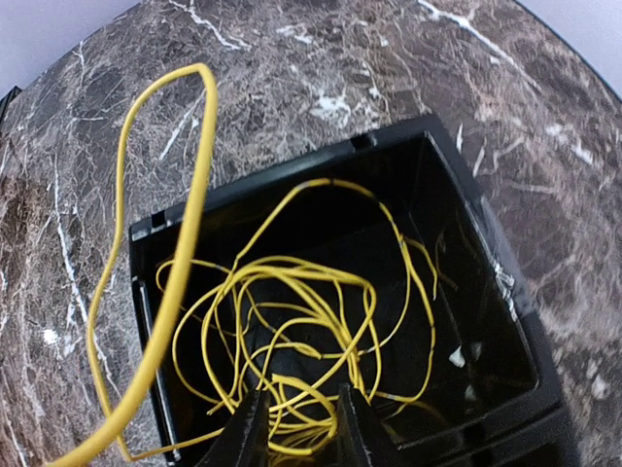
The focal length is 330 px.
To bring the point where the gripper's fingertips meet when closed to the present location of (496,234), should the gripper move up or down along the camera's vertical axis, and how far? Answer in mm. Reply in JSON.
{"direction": "up", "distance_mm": 52}

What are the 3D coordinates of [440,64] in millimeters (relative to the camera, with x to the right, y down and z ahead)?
(110, -134, 226)

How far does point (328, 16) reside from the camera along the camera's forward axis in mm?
274

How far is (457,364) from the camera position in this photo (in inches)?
6.05

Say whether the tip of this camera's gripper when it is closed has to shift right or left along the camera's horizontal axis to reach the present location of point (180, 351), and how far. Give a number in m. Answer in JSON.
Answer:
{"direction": "left", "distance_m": 0.065}

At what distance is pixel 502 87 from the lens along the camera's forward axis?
0.682 feet

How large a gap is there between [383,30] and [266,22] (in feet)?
0.388

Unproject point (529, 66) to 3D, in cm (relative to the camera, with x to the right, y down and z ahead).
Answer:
(19.0, -14.0, 20.9)

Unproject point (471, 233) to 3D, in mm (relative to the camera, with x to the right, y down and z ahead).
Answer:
(59, 0, 106)

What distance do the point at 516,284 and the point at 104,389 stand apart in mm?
254

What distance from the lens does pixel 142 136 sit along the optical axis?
0.876 feet

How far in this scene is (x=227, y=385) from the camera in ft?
0.567

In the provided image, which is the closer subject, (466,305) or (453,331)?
(466,305)

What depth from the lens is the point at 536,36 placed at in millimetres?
219

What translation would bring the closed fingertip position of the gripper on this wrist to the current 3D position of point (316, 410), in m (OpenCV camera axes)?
(0.007, 0.042, 0.068)

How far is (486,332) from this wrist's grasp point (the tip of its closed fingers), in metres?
0.081

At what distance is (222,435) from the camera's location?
67 millimetres

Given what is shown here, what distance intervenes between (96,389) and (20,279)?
159 millimetres

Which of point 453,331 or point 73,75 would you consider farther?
point 73,75

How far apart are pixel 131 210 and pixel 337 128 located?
0.556 feet

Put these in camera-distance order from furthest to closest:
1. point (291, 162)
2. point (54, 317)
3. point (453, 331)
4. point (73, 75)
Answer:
point (73, 75)
point (54, 317)
point (453, 331)
point (291, 162)

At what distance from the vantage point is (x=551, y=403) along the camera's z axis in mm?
77

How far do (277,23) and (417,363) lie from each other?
12.36 inches

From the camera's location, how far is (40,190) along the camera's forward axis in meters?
0.286

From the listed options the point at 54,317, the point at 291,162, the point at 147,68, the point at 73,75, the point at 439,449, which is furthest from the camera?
the point at 73,75

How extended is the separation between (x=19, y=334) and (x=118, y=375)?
144mm

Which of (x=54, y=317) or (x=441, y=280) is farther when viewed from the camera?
(x=54, y=317)
